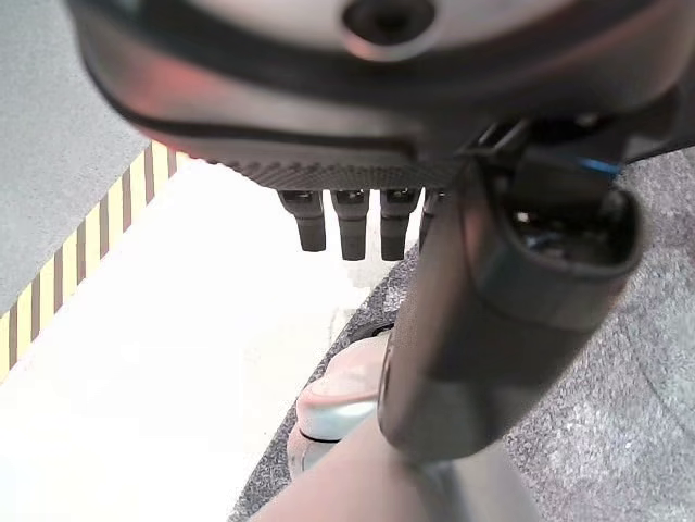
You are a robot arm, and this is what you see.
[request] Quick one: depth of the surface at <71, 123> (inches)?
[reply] Maybe 24 in.
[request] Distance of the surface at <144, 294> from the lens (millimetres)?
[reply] About 561 mm.
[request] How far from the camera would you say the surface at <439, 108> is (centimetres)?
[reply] The camera is 5 cm from the surface at <439, 108>.
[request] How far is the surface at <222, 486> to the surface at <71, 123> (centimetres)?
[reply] Roughly 70 cm.
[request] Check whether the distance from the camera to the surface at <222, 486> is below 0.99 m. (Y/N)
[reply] Y.
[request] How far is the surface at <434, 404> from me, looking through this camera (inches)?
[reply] Roughly 3 in from the viewpoint.
